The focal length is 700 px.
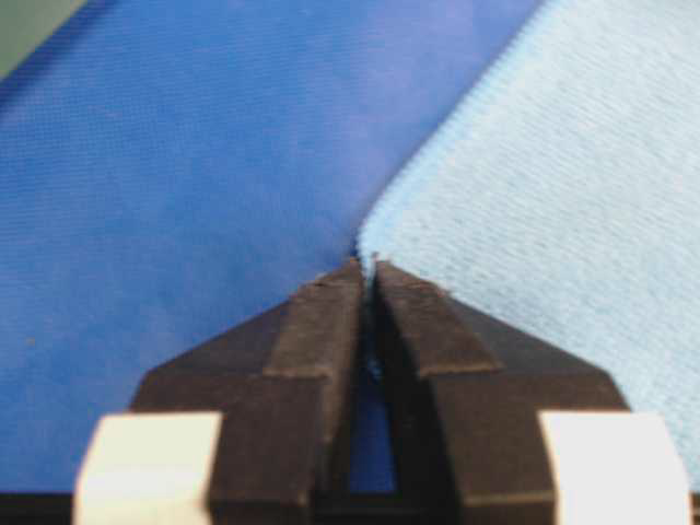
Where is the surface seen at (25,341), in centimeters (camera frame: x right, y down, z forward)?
(-6.7, 1.8, 15.0)

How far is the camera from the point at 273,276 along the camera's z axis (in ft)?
0.495

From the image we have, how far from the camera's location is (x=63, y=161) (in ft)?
0.525

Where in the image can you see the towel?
(547, 186)

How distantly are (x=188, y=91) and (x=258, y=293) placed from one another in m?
0.052

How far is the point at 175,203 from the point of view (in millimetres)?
156

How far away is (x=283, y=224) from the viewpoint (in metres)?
0.154

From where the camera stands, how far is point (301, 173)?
157mm

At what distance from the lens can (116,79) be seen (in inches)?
6.49

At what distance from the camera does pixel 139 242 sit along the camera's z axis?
154 mm

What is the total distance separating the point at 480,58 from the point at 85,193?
0.096m

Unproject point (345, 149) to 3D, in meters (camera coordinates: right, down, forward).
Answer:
(0.002, -0.025, 0.158)

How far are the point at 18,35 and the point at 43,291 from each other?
0.215ft

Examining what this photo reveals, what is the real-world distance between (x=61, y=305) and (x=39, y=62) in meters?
0.061

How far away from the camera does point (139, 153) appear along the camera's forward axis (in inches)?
6.30
